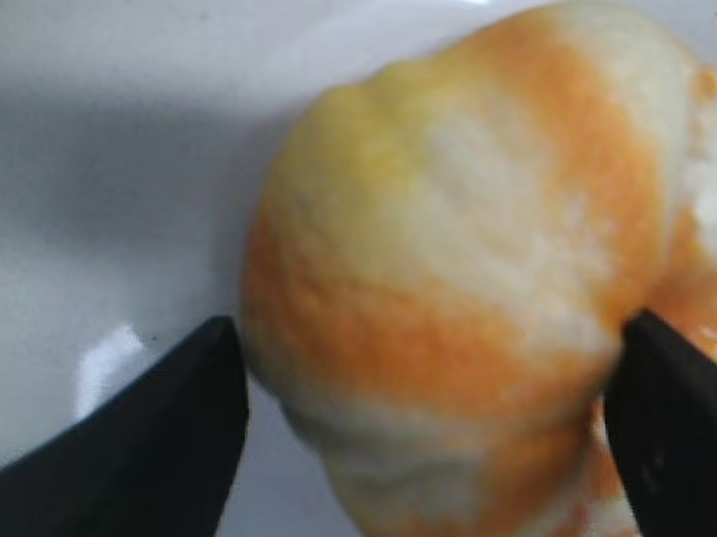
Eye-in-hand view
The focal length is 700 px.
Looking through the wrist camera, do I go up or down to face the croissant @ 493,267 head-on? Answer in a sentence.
It's up.
